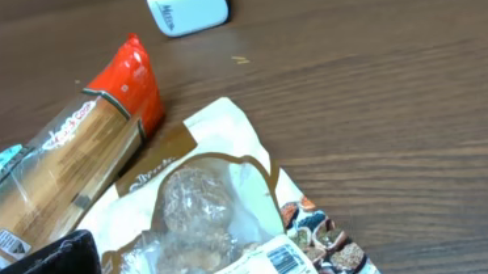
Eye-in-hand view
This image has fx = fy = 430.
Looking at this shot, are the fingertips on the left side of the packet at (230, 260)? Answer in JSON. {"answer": false}
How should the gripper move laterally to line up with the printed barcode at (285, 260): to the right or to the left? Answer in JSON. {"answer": "left"}
